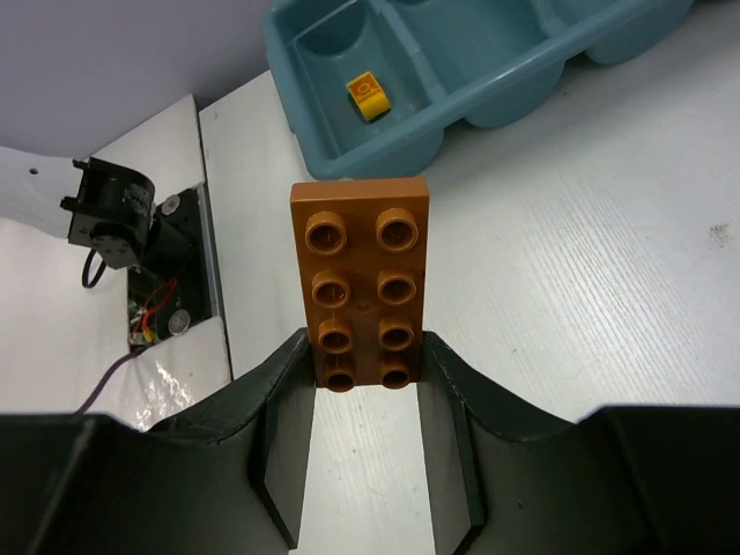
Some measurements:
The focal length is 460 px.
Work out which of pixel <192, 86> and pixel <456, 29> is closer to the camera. pixel <456, 29>
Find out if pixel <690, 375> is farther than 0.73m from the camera no
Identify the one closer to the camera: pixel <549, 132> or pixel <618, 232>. pixel <618, 232>
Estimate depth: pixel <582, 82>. about 0.441m
